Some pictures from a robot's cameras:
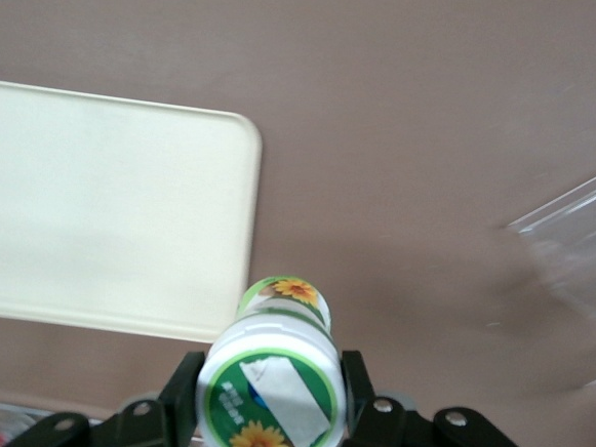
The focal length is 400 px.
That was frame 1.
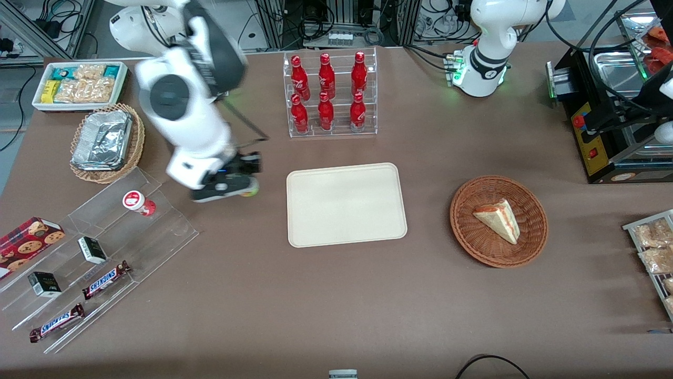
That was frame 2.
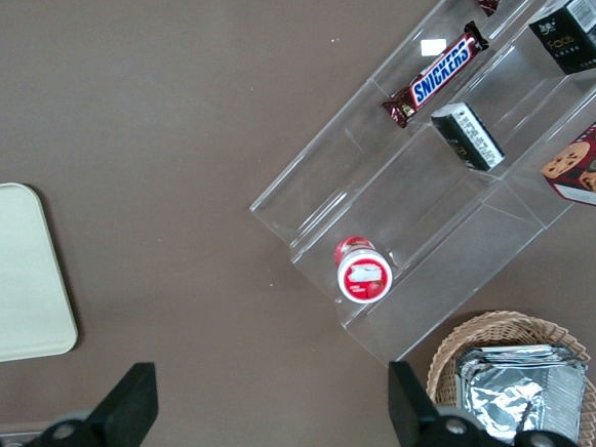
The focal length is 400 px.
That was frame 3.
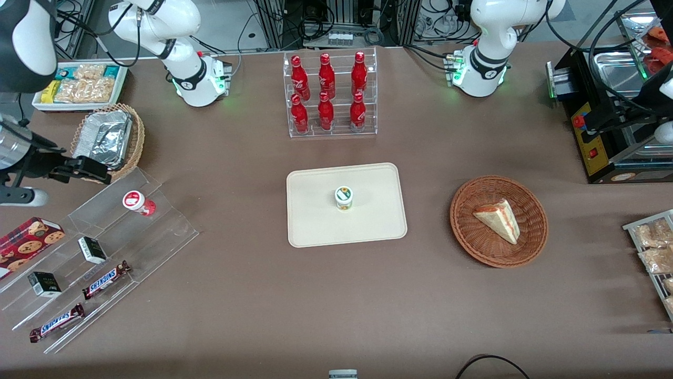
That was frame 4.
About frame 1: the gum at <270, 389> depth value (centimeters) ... 13.2
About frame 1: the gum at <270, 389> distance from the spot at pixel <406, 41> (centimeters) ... 39.6
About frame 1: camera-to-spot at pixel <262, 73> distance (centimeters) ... 42.3
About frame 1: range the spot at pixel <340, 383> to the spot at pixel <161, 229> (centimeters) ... 36.6
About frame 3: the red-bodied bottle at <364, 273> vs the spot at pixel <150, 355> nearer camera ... red-bodied bottle at <364, 273>
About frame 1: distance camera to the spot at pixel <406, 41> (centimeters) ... 41.5
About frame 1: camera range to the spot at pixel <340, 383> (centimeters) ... 13.3
